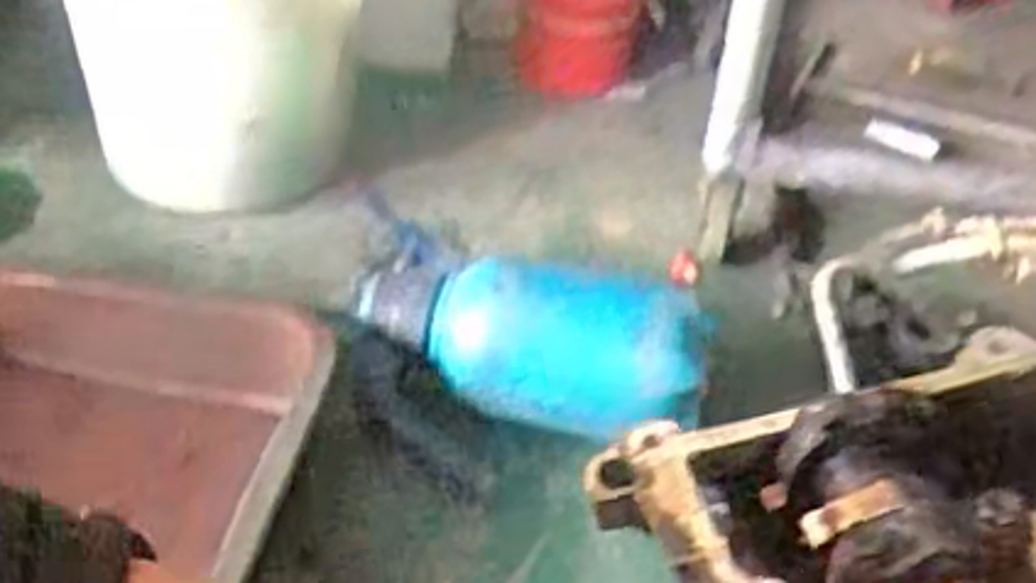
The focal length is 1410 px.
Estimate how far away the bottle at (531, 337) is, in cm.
113.9
